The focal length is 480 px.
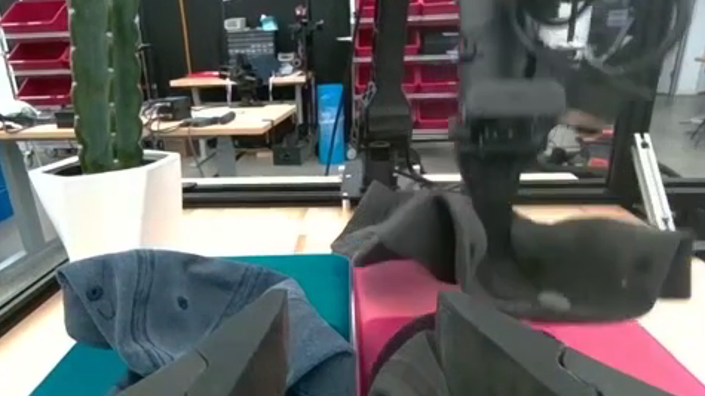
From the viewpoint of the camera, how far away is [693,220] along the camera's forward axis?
0.740 m

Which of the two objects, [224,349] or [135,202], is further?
[135,202]

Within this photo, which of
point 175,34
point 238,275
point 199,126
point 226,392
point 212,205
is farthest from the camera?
point 175,34

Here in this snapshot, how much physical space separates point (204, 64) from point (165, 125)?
3.078 metres

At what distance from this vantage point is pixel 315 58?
470.1cm

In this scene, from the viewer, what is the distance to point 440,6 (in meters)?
4.526

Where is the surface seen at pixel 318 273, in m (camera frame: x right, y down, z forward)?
(-0.032, 0.069, 0.432)

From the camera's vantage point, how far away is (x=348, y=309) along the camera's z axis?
42.6 centimetres

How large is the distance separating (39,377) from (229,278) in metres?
0.209

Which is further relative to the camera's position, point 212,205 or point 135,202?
point 212,205

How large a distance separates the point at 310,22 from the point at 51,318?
4633mm

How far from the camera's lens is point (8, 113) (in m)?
2.542

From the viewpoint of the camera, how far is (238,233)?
685 millimetres

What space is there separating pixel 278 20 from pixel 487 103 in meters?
4.945

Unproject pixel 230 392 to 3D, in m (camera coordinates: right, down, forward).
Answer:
(-0.016, 0.026, 0.061)

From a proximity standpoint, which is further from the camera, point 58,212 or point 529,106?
point 58,212

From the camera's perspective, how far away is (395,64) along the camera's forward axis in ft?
2.207

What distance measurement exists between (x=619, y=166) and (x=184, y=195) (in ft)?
2.309

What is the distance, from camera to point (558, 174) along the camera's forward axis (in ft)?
2.721

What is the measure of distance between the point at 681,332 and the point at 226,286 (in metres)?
0.391

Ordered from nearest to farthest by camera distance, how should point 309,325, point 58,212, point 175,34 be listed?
1. point 309,325
2. point 58,212
3. point 175,34

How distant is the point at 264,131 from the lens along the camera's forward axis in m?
2.207

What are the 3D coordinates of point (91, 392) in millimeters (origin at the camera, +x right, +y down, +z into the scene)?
(-168, 125, 290)
